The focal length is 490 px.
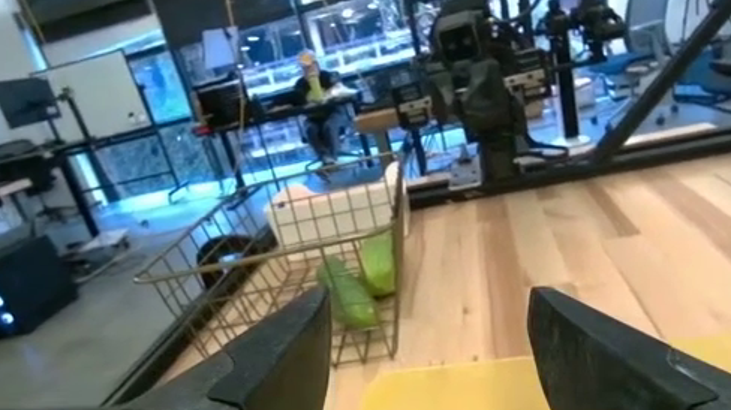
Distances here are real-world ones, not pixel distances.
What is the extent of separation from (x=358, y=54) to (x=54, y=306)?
304.8 centimetres

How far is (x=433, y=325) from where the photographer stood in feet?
1.441

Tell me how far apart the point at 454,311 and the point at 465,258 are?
116 mm

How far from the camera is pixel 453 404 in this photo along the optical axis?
267 millimetres

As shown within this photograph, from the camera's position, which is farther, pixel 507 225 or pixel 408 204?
pixel 408 204

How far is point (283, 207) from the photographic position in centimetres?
63.0

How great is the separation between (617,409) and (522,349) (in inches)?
12.83

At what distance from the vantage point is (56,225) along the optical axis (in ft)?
14.357

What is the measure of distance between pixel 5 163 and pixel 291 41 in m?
2.453

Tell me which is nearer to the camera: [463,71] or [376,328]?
[376,328]

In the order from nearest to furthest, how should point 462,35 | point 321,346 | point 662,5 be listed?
point 321,346 < point 462,35 < point 662,5

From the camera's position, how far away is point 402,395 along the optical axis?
26.9 centimetres

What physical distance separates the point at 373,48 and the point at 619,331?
14.681 ft

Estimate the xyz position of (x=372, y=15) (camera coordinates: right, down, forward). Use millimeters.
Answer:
(64, -1634, 4273)

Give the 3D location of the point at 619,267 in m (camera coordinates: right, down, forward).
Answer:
(0.242, 0.059, 0.448)

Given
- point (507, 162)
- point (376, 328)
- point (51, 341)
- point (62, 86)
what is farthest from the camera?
point (62, 86)

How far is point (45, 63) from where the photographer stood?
4.684 m

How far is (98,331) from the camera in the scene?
9.352 feet

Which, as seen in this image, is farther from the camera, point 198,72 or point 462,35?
point 198,72

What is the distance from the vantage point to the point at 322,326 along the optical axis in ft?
0.305

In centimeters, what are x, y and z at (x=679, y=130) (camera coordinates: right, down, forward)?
(49.6, -11.7, 74.8)

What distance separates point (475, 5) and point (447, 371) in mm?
480

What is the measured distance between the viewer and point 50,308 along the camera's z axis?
327.1 cm
